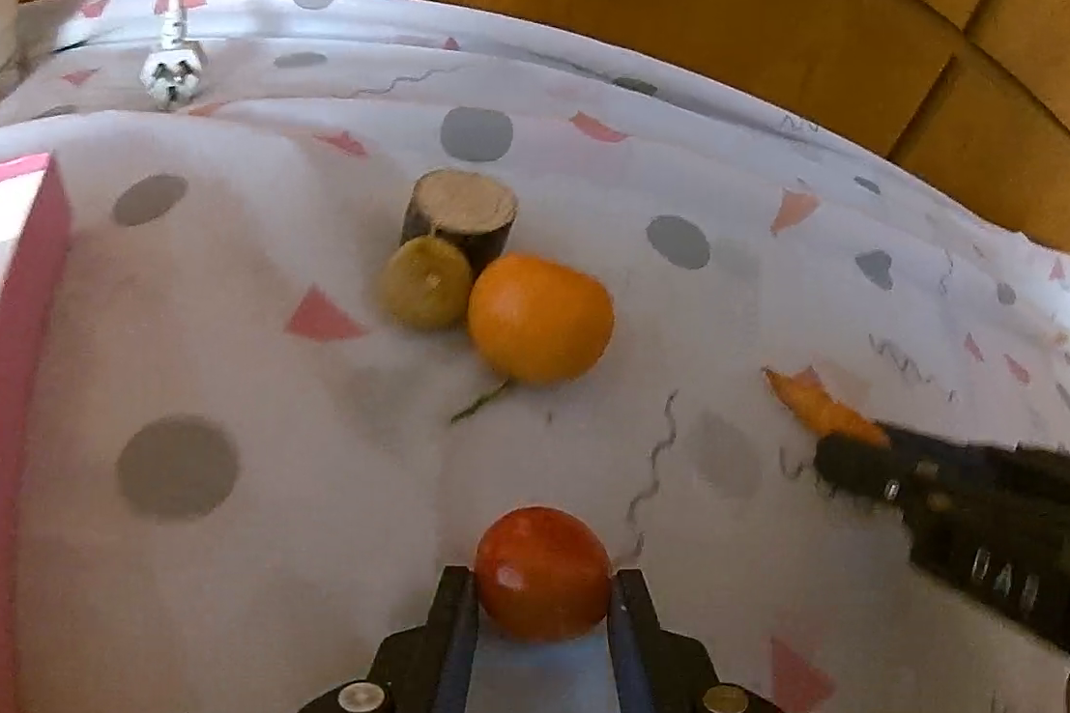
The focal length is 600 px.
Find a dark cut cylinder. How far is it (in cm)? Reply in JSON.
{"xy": [460, 219], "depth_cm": 17.3}
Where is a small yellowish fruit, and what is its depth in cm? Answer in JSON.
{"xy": [426, 282], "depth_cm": 16.1}
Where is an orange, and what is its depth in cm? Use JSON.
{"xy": [540, 330], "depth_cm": 15.4}
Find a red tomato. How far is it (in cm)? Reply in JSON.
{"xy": [542, 572], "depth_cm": 11.4}
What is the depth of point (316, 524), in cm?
12.7
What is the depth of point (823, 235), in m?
0.281
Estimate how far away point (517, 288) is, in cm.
15.3
